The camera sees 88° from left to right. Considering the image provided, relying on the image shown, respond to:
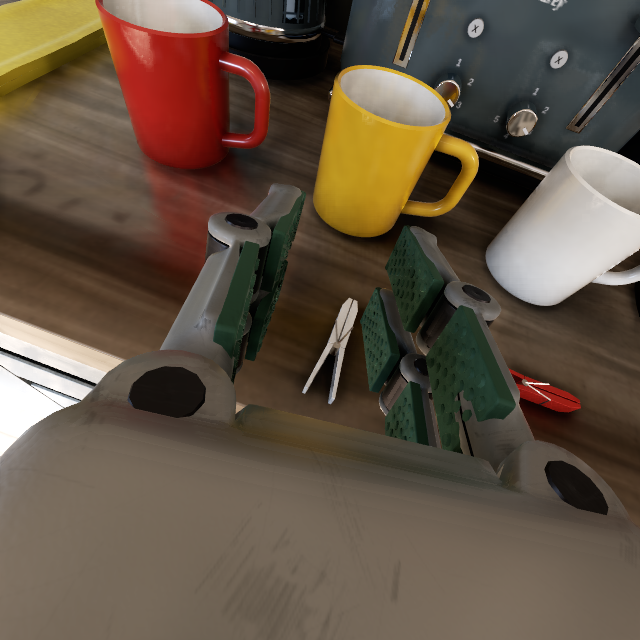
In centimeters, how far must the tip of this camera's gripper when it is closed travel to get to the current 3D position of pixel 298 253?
12.8

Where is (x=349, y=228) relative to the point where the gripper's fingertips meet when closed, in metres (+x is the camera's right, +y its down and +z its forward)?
(0.017, -0.059, 0.133)

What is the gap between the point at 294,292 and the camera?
22.9 cm

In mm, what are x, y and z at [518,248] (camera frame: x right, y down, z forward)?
(151, -54, 249)

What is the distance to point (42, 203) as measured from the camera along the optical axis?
0.227 metres

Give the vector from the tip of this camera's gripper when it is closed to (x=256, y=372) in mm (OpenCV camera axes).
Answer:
(-44, 45, 64)

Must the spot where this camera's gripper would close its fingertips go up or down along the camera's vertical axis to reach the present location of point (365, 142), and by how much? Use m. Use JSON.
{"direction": "up", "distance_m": 0.096}

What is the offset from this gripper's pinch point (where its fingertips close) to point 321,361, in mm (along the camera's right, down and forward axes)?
(-5, 39, 65)

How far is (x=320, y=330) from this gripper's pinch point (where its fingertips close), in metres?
0.091

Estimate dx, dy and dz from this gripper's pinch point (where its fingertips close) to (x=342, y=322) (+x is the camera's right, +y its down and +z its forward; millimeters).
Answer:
(8, 16, 83)

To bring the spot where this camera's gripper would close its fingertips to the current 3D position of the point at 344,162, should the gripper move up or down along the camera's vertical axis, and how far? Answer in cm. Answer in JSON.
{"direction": "up", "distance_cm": 9.2}

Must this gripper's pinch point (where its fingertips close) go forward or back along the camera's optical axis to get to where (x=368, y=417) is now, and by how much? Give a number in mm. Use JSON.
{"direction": "forward", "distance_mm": 63}

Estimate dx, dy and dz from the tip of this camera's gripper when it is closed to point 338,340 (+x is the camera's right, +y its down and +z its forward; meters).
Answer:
(0.006, 0.028, 0.082)

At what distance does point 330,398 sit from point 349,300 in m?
0.070

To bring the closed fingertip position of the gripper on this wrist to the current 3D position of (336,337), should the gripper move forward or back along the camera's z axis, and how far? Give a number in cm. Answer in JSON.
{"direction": "forward", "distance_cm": 7.6}

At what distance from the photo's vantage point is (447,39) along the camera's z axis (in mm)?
278

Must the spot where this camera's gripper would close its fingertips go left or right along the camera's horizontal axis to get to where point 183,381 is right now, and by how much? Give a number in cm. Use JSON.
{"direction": "left", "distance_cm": 2.3}

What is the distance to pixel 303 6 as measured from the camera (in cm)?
35.2
